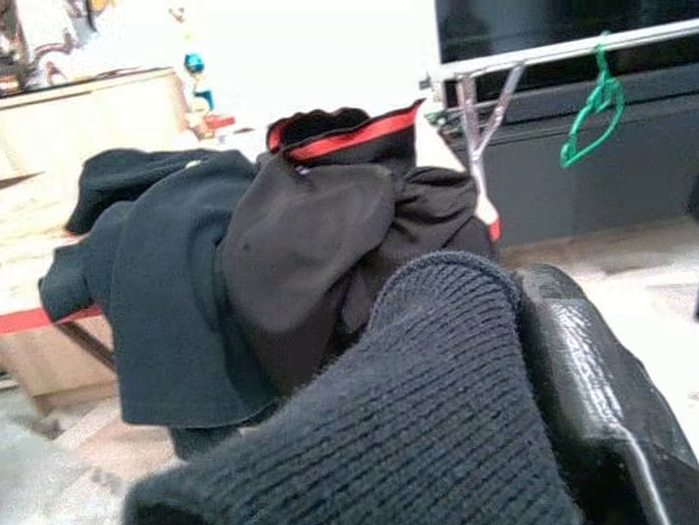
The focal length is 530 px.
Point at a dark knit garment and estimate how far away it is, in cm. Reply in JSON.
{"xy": [411, 456], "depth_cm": 6.3}
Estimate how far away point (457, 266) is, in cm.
7.6
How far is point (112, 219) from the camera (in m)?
0.48
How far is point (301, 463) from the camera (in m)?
0.07
